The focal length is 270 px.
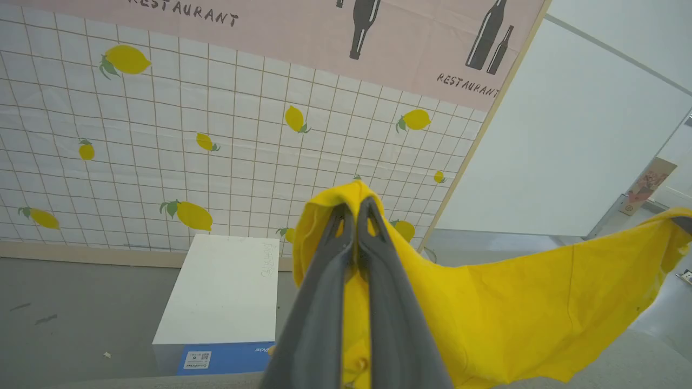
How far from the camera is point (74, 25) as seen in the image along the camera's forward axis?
1.328ft

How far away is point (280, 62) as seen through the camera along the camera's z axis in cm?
50.1

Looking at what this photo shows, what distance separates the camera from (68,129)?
0.488 meters

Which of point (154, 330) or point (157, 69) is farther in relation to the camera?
point (154, 330)

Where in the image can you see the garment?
(519,313)

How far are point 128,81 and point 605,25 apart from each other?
4.132ft

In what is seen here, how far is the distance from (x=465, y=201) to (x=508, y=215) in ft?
0.892

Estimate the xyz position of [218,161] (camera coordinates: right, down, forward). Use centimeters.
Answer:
(-28.2, -4.9, 58.3)

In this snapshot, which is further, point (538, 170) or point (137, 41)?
point (538, 170)

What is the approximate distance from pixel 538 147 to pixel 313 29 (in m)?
0.928

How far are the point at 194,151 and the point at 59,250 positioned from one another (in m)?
0.480

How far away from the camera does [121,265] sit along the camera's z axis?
702 millimetres

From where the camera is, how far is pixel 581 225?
1.310 meters

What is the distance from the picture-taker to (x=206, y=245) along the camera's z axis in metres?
0.666

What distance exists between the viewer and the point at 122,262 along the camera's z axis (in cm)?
69.1

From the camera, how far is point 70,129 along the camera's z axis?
488 millimetres

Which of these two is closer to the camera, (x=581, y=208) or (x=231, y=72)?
(x=231, y=72)

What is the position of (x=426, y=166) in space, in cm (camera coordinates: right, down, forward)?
(21.5, -4.6, 69.7)
